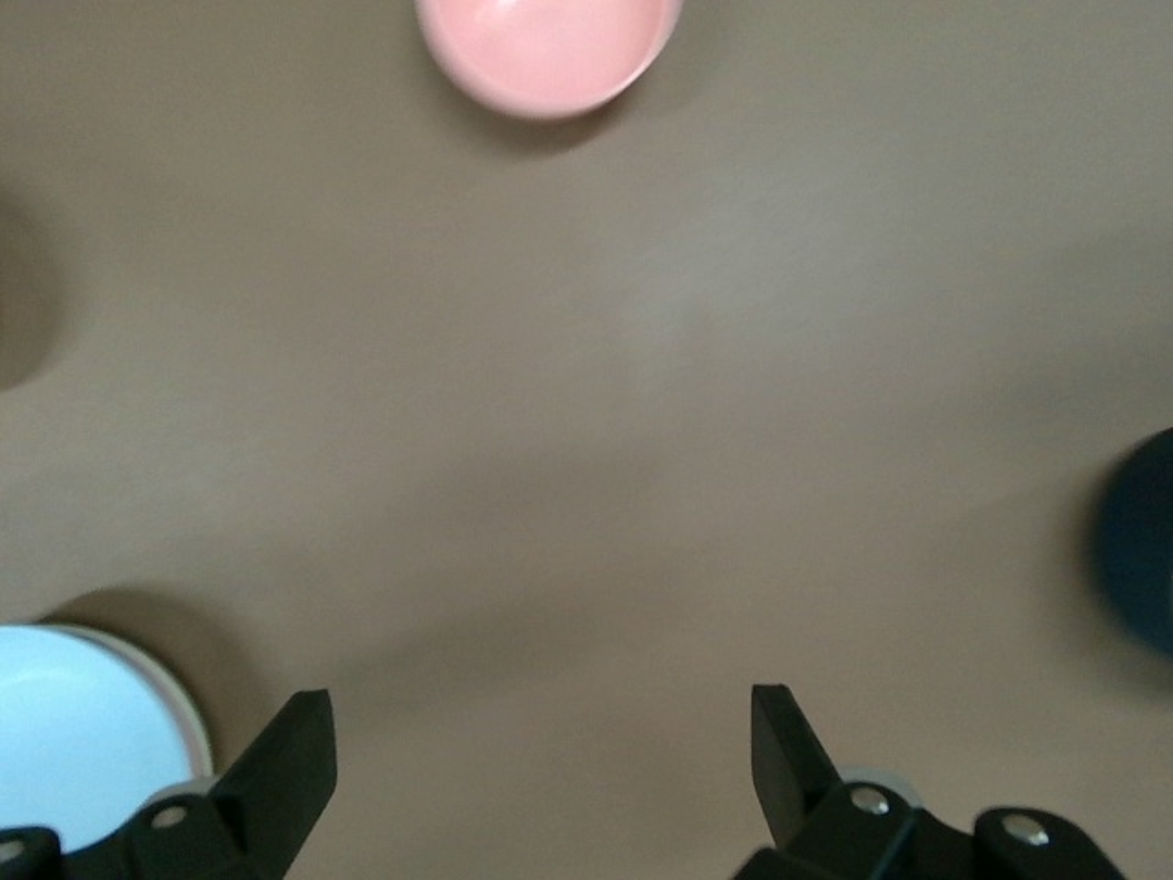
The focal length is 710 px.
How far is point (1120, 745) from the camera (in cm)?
46.0
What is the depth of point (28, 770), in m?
0.438
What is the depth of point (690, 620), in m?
0.455
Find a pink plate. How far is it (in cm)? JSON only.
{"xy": [539, 59], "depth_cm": 41.4}
